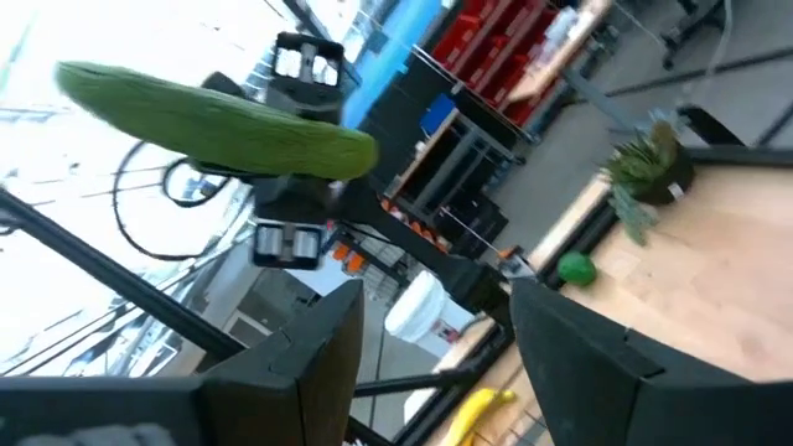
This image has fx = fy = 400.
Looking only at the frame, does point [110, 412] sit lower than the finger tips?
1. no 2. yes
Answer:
2.
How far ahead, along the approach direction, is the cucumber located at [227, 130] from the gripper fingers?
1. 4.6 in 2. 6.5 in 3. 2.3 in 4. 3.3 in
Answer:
1.
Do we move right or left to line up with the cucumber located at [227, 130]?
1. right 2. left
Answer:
2.
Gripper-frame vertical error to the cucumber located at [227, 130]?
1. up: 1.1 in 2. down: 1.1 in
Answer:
1.
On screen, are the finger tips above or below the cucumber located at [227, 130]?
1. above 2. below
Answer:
2.
